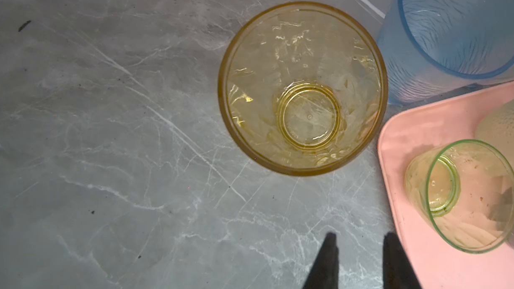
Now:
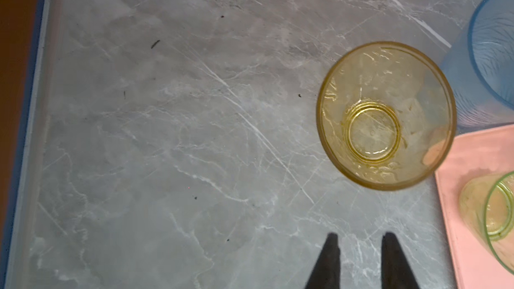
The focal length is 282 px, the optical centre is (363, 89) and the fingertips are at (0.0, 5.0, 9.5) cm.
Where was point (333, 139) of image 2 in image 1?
[256, 125]
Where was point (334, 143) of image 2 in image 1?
[255, 129]
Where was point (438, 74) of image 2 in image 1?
[366, 37]
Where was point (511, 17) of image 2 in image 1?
out of view
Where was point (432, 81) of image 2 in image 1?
[361, 47]
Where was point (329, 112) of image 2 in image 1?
[248, 94]
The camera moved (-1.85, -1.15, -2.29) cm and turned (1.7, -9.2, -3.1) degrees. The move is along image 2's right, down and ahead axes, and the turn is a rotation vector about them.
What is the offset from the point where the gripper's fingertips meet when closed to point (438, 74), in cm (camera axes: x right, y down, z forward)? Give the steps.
Match in image 1: (366, 37)
Lens distortion: small, but non-square pixels can throw off triangulation
Estimated depth ~ 17.1 cm
Right of the camera = (x - centre x) * depth / focal length = (438 - 363) * 17.1 / 282 = 4.5 cm
Down from the camera = (y - centre y) * depth / focal length = (74 - 89) * 17.1 / 282 = -0.9 cm
Offset = (right, down, depth) - fingertips = (4.5, -0.9, 17.1) - (0.0, 5.0, 9.5) = (4.5, -5.9, 7.6) cm
If I closed now, would that point be between the fingertips? no
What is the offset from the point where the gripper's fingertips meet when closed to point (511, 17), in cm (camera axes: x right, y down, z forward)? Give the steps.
Match in image 1: out of view, so can't triangulate
Estimated depth ~ 20.9 cm
Right of the camera ~ 11.0 cm
Down from the camera ~ -5.0 cm
Offset = (right, down, depth) - fingertips = (11.0, -5.0, 20.9) - (0.0, 5.0, 9.5) = (11.0, -10.0, 11.4) cm
If I closed now, would that point be between the fingertips? no
